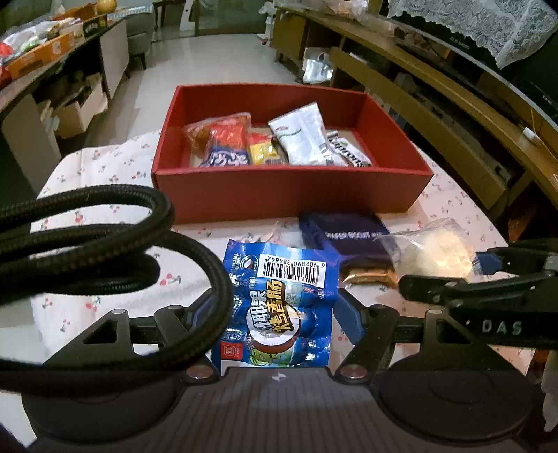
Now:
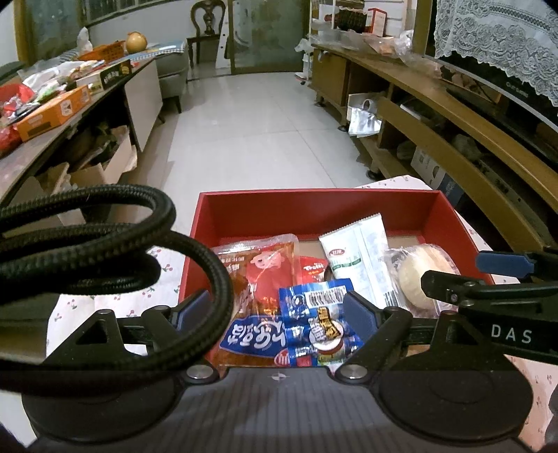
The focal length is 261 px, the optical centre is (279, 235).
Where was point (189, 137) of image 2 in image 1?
[154, 89]
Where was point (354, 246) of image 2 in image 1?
[295, 124]
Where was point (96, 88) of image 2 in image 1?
[78, 37]
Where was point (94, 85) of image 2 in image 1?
[77, 34]
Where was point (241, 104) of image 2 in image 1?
[203, 60]
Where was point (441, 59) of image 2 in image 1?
[393, 18]
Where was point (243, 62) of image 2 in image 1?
[207, 25]
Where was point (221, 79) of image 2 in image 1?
[184, 41]
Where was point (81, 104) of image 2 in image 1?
[68, 47]
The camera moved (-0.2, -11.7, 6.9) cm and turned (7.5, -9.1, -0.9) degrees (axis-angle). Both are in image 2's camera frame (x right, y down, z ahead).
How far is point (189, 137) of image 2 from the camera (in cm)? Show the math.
Same point in image 1: (154, 89)
Lens distortion: too large to triangulate
Depth by eye ≈ 110.6 cm
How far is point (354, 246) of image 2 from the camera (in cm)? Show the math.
Same point in image 1: (295, 124)
Lens distortion: too large to triangulate
Depth by eye ≈ 26.6 cm
